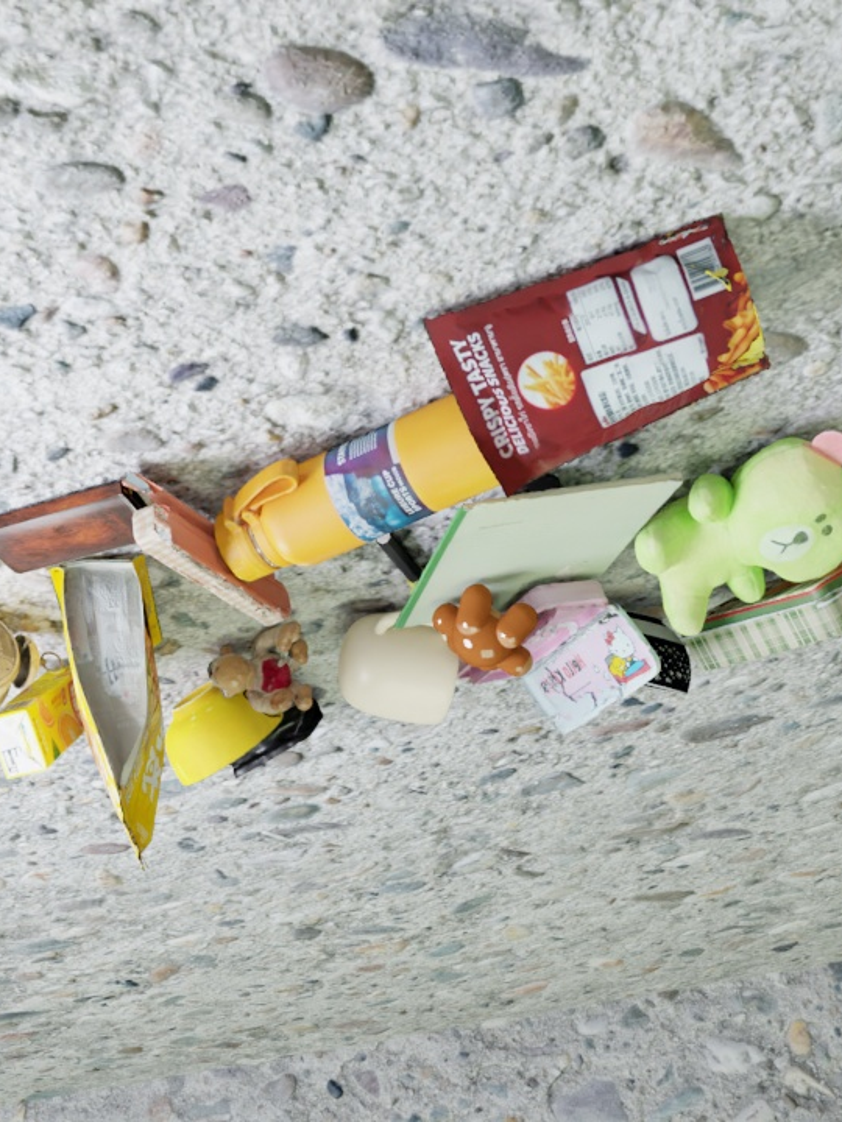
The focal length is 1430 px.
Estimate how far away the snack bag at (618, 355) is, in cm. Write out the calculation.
Endpoints: (461, 410), (750, 288)
Physical span ≈ 21.1 cm
Apparent span = √((750 - 461)² + (410 - 288)²) = 314 px
Distance from the camera = focal length · physical span / apparent span = 1430 · 21.1 / 314 = 96.1 cm
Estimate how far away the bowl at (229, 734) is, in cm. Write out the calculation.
Endpoints: (185, 785), (277, 716)
Physical span ≈ 11.1 cm
Apparent span = √((277 - 185)² + (785 - 716)²) = 115 px
Distance from the camera = focal length · physical span / apparent span = 1430 · 11.1 / 115 = 138.0 cm
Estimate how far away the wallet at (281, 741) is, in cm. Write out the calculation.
Endpoints: (230, 765), (322, 712)
Physical span ≈ 10.5 cm
Apparent span = √((322 - 230)² + (765 - 712)²) = 106 px
Distance from the camera = focal length · physical span / apparent span = 1430 · 10.5 / 106 = 141.7 cm
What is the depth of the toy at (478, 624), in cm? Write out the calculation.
Endpoints: (431, 622), (537, 622)
Physical span ≈ 9.1 cm
Apparent span = 537 - 431 = 106 px
Distance from the camera = focal length · physical span / apparent span = 1430 · 9.1 / 106 = 122.8 cm
